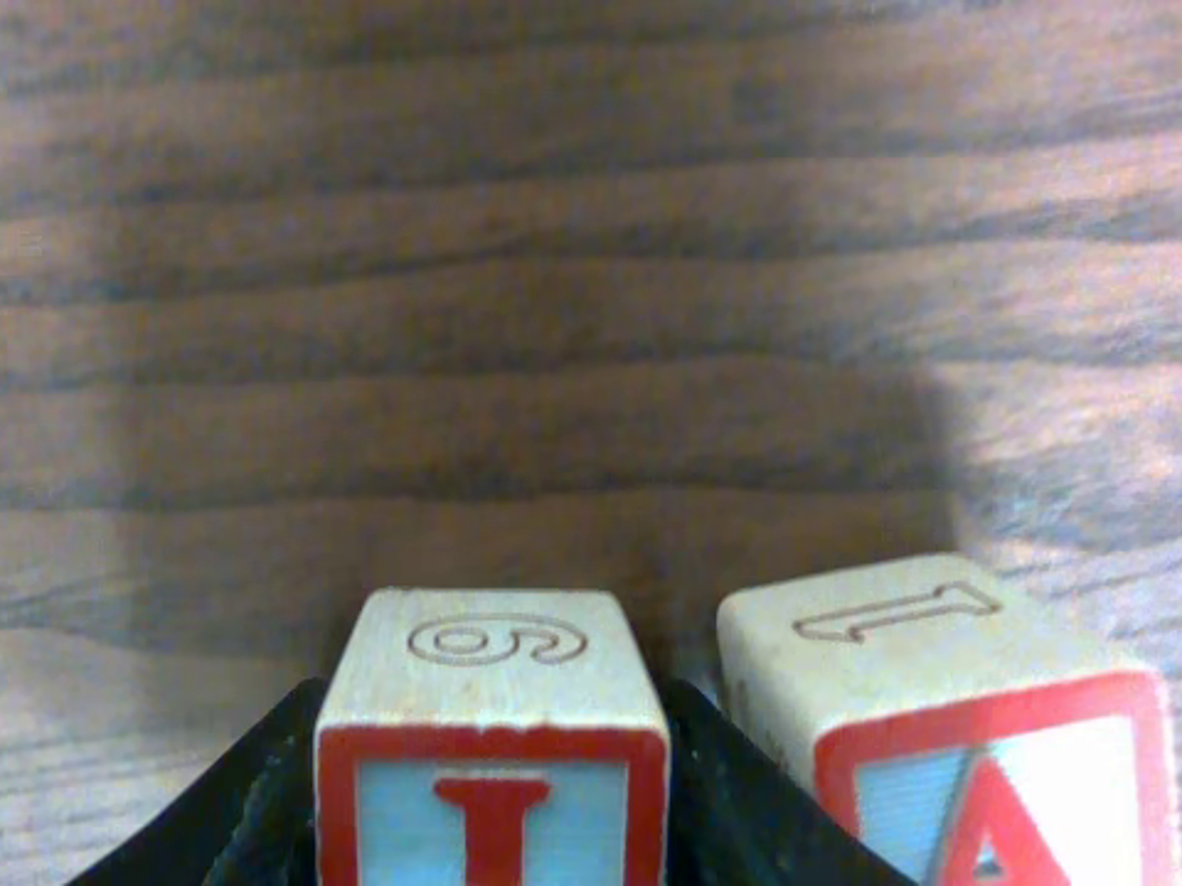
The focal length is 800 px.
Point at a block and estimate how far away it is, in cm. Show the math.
Pixel: (493, 742)
Edge pixels: (316, 737), (668, 737)
Size in the image = 668 − 316 = 352 px
Real size ≈ 3.0 cm
Depth = focal length × real size / size in the image = 800 × 3.0 / 352 = 6.8 cm
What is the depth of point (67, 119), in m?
0.09
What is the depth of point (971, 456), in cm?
9.1
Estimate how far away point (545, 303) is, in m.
0.09
